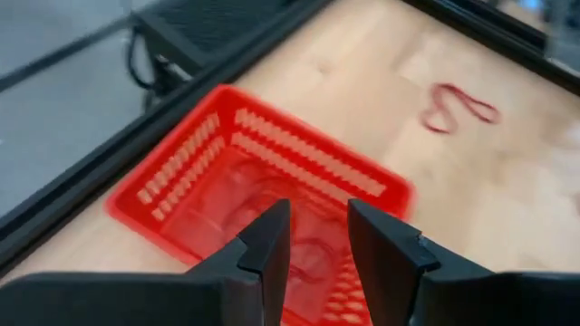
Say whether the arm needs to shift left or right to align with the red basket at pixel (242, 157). left
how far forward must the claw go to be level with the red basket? 13.2 cm
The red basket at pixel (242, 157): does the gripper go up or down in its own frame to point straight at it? down
